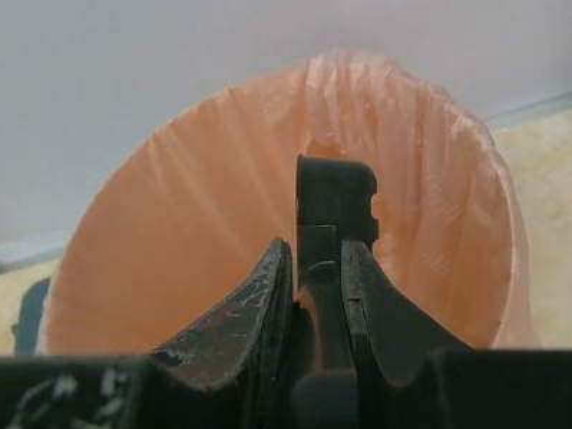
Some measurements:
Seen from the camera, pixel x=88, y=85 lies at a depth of 20 in.
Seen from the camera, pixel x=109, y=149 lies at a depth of 23 in.
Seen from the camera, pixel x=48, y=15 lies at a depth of 18 in.
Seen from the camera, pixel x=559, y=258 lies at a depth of 18 in.
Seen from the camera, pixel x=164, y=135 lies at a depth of 13 in.
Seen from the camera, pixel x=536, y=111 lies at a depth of 21 in.
